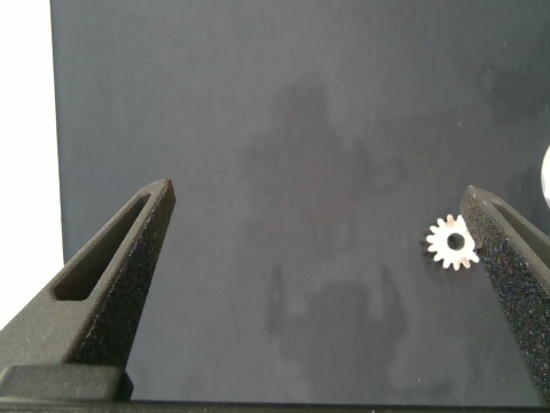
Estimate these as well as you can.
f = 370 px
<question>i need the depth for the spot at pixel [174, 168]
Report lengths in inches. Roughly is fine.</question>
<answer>Looks like 17 in.</answer>
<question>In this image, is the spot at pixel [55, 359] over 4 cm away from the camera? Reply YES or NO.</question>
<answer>YES</answer>
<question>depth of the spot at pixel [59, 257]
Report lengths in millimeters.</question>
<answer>It's about 428 mm away.</answer>
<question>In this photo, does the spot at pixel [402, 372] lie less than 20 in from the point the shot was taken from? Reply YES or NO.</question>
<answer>YES</answer>
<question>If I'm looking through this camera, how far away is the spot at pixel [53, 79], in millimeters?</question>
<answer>Roughly 470 mm.</answer>
